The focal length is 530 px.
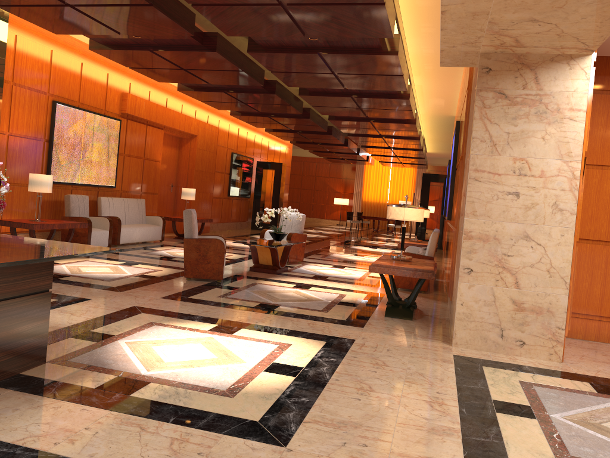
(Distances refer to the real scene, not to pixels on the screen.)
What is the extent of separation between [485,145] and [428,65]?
6.38 m

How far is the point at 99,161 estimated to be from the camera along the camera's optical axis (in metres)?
10.6

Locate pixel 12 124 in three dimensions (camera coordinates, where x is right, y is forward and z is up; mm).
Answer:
(-4686, 8465, 1328)

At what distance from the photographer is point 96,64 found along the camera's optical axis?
10364 millimetres

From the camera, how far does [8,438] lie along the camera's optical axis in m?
2.47

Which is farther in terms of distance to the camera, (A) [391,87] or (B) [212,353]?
(A) [391,87]

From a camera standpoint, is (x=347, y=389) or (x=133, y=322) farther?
(x=133, y=322)

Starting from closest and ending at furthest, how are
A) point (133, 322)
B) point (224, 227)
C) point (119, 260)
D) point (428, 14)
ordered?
1. point (133, 322)
2. point (428, 14)
3. point (119, 260)
4. point (224, 227)

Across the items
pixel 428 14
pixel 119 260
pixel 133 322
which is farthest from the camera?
pixel 119 260

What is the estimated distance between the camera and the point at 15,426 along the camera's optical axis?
8.51ft

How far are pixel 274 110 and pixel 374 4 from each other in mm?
7155

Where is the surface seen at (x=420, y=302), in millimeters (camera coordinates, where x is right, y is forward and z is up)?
(1563, 7159, -1276)

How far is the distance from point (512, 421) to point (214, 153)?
43.9ft

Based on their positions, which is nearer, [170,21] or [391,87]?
[170,21]

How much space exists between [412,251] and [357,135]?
705 cm

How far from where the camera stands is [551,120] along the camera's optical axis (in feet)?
15.5

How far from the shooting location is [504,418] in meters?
3.26

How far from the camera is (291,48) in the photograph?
746 centimetres

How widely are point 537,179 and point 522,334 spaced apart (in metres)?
1.40

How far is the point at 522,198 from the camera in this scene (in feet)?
15.7

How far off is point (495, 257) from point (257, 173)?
1485 cm

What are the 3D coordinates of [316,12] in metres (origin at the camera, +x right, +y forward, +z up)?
(0.13, 5.76, 2.13)

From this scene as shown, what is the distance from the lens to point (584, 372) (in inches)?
175
